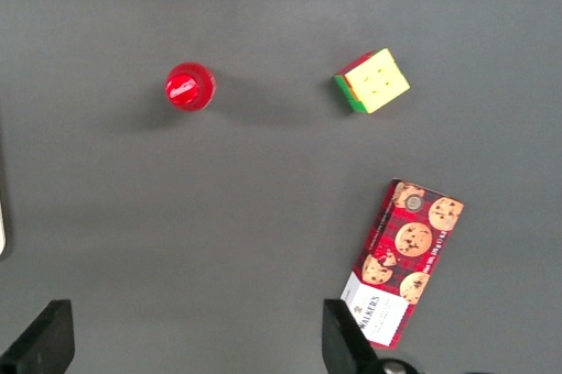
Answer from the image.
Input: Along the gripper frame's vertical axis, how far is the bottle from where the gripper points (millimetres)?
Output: up 90mm
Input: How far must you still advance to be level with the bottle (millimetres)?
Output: 232mm
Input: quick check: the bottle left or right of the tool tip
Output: left
